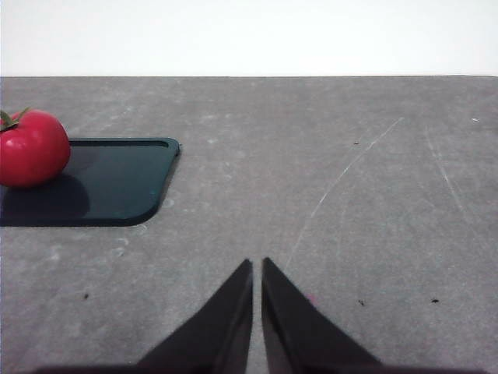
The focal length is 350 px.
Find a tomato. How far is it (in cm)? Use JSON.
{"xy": [35, 151], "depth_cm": 32.9}
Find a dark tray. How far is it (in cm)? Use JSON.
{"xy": [111, 182], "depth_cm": 36.6}
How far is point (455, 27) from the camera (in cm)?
63.3
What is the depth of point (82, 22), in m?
0.626
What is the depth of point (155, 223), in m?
0.319
